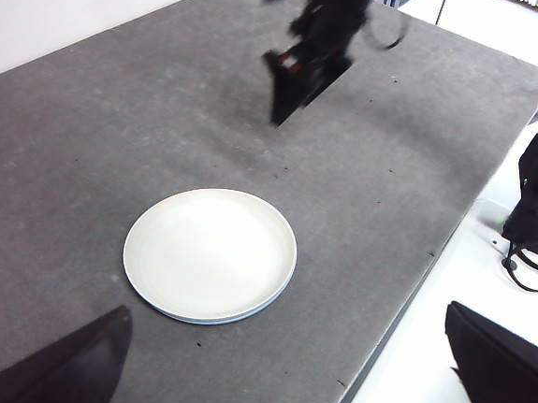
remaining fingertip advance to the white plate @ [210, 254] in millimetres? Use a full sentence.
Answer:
The white plate lies ahead of the gripper tips, along the gripper axis, by 380 mm.
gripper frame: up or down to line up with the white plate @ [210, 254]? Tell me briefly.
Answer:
Move down.
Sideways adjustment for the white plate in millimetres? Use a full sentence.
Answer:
The side offset from the fingertips to the white plate works out to 103 mm left.
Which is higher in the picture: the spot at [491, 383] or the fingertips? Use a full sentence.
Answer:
The fingertips are higher in the picture.
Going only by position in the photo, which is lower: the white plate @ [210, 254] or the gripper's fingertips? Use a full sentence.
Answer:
In the photo, the gripper's fingertips appear lower than the white plate @ [210, 254].
